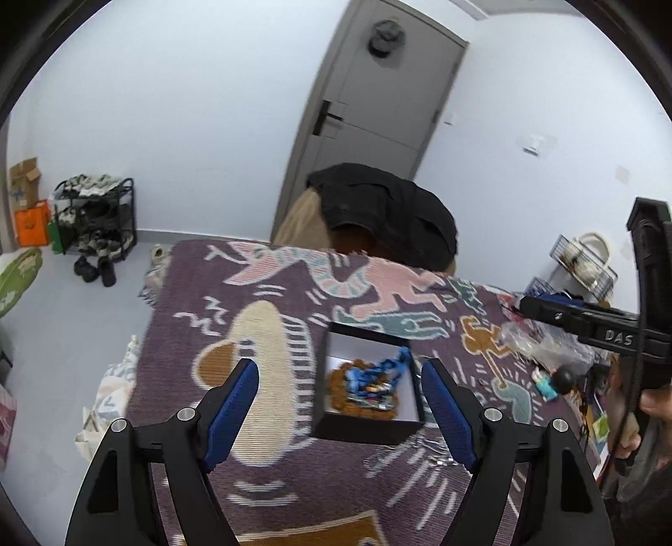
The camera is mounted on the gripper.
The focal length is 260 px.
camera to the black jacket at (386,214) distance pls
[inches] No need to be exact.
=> 27 in
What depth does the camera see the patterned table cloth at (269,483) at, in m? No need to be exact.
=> 0.18 m
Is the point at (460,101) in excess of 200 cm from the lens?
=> nope
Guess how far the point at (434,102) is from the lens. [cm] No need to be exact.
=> 134 cm
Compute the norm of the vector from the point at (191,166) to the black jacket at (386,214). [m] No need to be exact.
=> 1.31 m
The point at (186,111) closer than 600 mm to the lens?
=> nope
